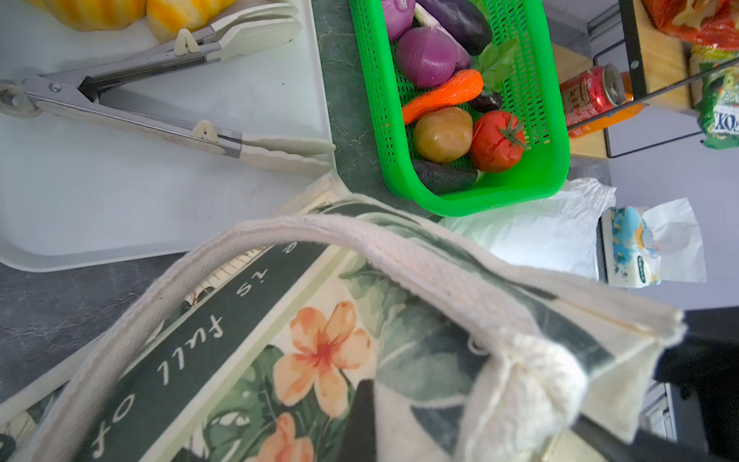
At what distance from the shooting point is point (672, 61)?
353 millimetres

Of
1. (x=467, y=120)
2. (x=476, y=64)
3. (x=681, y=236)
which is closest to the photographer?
(x=467, y=120)

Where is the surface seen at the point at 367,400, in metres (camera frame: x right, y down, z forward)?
(0.000, 0.040, 0.074)

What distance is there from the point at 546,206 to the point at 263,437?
16.12 inches

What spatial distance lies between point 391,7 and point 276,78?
0.476 ft

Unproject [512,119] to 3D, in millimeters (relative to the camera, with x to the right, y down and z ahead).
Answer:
(185, -135, 373)

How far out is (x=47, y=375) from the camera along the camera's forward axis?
0.22 m

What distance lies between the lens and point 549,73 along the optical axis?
1.234ft

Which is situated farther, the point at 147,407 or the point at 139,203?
the point at 139,203

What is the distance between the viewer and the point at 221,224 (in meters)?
0.28

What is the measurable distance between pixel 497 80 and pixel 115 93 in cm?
41.0

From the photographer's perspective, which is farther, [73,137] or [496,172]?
[496,172]

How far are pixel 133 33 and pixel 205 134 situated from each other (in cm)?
11.3

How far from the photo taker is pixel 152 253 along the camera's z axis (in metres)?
0.25

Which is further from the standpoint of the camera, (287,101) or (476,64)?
(476,64)

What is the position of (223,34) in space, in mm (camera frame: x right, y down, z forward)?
(-134, -169, 269)

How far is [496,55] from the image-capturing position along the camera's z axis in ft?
1.22

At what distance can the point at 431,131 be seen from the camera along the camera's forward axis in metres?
0.34

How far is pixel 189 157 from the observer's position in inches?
10.63

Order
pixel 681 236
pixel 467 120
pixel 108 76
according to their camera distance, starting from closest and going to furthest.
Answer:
pixel 108 76, pixel 467 120, pixel 681 236

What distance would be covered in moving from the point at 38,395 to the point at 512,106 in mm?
566

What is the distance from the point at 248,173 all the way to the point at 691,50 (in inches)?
22.33

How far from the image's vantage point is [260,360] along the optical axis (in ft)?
0.39
